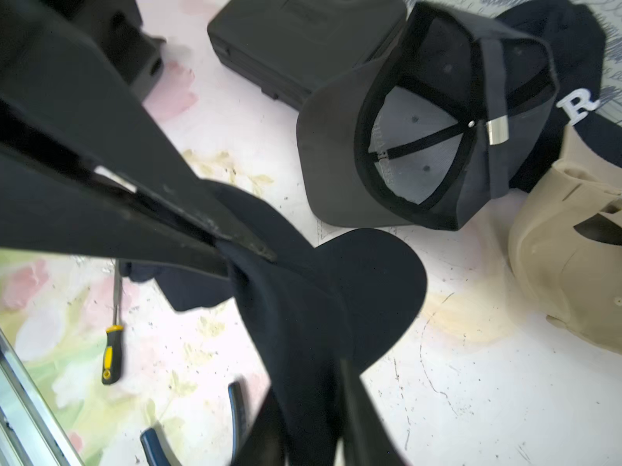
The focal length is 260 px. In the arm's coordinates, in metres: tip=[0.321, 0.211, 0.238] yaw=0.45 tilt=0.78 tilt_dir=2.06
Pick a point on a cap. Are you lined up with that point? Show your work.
Cap: pixel (417, 133)
Going straight down, the gripper lands at: (313, 376)
Error right in the picture ~ 0.136 m
Error up in the picture ~ 0.247 m
Picture right, in the arm's axes = (cos(yaw), sin(yaw)) = (cos(0.45), sin(0.45)) = (0.900, 0.435)
Picture up, in the arm's axes = (-sin(yaw), cos(yaw)) = (-0.435, 0.900)
Move = error right * picture right + error up * picture up = 0.136 * (0.900, 0.435) + 0.247 * (-0.435, 0.900) = (0.015, 0.281) m
Target = tip + move = (0.321, 0.211) + (0.015, 0.281) = (0.336, 0.492) m
Length of the move = sqrt(0.015**2 + 0.281**2) = 0.281 m
Lined up (within 0.02 m)? 0.281 >= 0.02, so no
